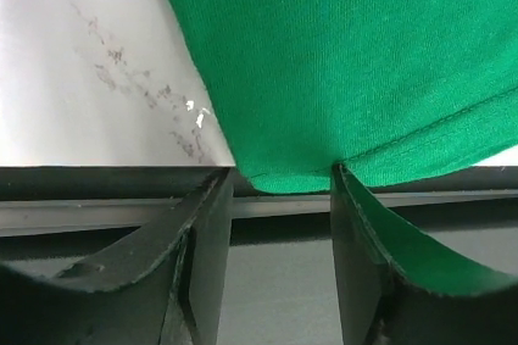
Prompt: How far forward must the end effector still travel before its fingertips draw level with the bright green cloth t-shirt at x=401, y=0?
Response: 1.2 centimeters

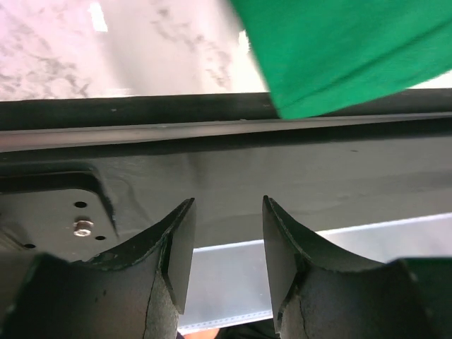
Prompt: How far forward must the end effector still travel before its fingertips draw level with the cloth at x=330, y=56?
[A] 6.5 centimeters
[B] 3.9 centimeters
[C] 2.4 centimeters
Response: C

